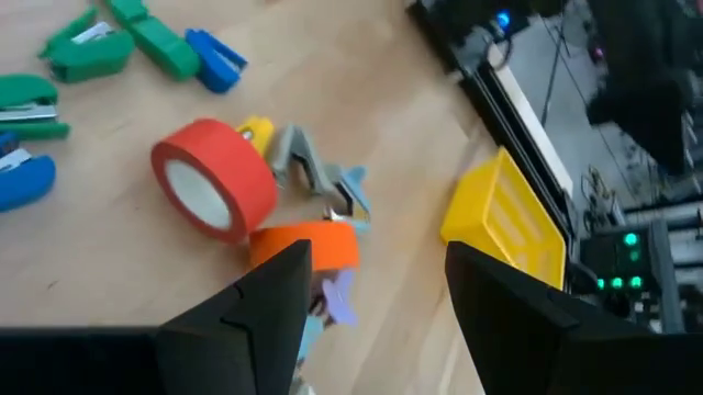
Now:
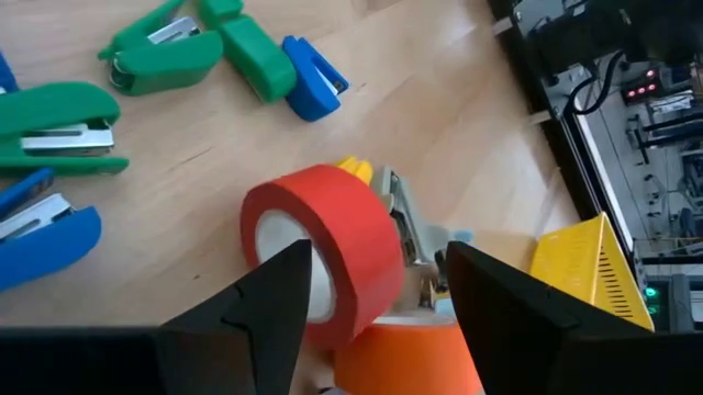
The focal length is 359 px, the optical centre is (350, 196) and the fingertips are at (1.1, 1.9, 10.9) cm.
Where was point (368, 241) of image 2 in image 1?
[246, 175]
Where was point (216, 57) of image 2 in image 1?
[129, 50]
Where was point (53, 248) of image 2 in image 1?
[22, 182]
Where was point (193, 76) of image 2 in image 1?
[113, 65]
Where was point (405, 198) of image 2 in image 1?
[306, 145]
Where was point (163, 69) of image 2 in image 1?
[87, 62]
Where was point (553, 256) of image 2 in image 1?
[465, 191]
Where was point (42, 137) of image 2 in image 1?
[4, 112]
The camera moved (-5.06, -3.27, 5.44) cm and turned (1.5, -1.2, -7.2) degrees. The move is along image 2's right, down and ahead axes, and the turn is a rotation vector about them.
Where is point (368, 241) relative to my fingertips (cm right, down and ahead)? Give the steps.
Same point in image 1: (246, 175)
Lens distortion: small
Corrected for the turn = (246, 175) rotated by (-1.5, 1.2, 7.2) degrees = (257, 172)
Disparity in x = 257 - 368 = -111 px
Pixels from centre = 257 - 350 = -93 px
Depth = (focal length * move right - pixels from centre * move ahead) / disparity = (359 * (-5.06) - (-93) * 5.44) / (-111) = (-1816.54 - (-505.92)) / (-111) = -1310.62 / (-111) = 11.8 cm
Right of the camera = (x - centre x) * depth / focal length = (368 - 350) * 11.8 / 359 = 0.6 cm
Down from the camera = (y - centre y) * depth / focal length = (241 - 196) * 11.8 / 359 = 1.5 cm
From the fingertips = (right, down, depth) - fingertips = (0.6, 1.5, 11.8) - (1.1, 1.9, 10.9) = (-0.5, -0.4, 0.9) cm
Would closing now pinch that exact spot? maybe
